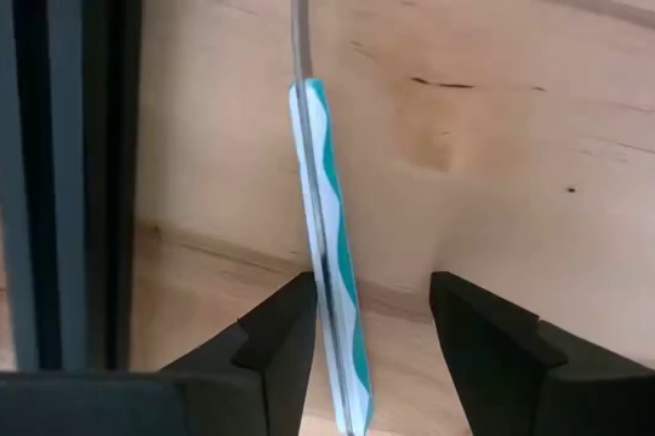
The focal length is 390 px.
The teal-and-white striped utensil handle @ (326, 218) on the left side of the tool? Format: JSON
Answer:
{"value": true}
